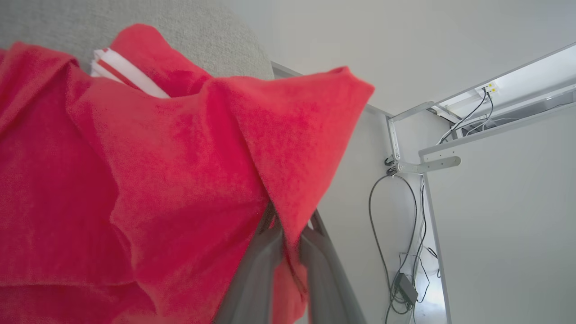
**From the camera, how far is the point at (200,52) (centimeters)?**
23.7 centimeters

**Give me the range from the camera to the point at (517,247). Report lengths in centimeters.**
46.1 centimeters

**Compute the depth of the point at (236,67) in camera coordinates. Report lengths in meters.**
0.280 meters

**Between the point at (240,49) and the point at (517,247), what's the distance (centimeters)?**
68.3 centimeters

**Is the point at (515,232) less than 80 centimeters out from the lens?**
yes

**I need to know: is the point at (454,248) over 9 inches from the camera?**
yes

